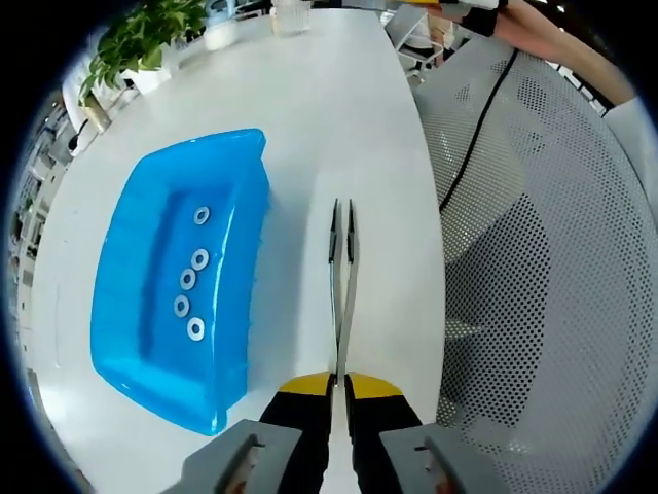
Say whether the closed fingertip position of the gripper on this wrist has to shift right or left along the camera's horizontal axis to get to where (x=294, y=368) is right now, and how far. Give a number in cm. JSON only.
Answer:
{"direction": "left", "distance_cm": 3.3}

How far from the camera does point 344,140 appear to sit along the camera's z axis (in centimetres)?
17.3

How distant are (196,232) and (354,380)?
0.496ft

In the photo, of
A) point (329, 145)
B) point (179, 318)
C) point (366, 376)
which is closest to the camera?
point (366, 376)

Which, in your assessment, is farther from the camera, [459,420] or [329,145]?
[329,145]

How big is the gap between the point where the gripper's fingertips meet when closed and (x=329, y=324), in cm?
3.0

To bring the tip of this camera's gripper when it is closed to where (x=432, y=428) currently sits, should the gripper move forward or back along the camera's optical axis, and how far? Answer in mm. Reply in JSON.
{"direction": "back", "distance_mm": 64}

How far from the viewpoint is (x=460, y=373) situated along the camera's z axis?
0.136 meters

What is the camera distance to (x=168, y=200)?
13.8cm

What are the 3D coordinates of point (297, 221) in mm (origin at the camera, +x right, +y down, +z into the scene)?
(-31, -32, 149)

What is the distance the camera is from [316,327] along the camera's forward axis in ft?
0.430

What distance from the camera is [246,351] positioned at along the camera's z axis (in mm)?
120

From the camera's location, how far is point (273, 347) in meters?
0.126

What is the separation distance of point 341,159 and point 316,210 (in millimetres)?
55

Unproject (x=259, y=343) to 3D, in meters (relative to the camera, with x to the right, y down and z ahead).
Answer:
(-0.053, 0.049, 0.126)

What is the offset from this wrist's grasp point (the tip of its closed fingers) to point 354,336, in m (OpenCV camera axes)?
(0.004, -0.015, 0.016)

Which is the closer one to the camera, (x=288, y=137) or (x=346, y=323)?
(x=346, y=323)

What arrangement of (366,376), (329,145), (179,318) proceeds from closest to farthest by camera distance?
(366,376)
(179,318)
(329,145)

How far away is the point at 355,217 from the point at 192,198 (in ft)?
0.461

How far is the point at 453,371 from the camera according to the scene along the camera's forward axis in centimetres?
14.0

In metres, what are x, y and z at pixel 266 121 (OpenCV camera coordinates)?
(-0.078, -0.151, 0.178)

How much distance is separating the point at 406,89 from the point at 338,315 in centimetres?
30.1

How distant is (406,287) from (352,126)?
0.527 feet

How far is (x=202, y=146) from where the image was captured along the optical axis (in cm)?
10.7

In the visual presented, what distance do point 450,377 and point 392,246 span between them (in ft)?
0.372

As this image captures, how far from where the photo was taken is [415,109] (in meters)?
0.198
